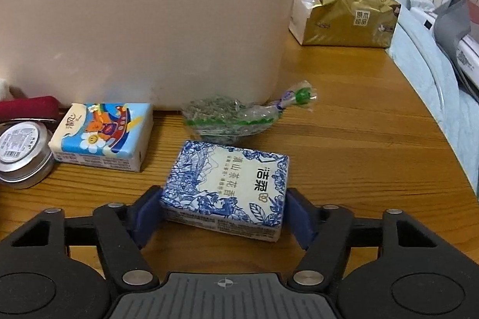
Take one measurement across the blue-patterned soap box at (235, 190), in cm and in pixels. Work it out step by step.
Actual size ≈ 5.6 cm
Opposite edges: (168, 178), (284, 199)
Size in pixels = sqrt((284 - 168)^2 + (199 - 178)^2) = 118 px
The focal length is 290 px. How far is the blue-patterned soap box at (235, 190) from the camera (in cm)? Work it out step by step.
Distance from the camera = focal length * actual size / size in pixels = 290 * 5.6 / 118 = 13.8 cm
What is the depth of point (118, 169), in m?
0.177
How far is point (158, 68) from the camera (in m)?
0.180
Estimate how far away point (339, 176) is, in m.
0.181
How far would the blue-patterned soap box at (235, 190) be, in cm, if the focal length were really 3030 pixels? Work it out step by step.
Distance from the camera = focal length * actual size / size in pixels = 3030 * 5.6 / 118 = 143.8 cm
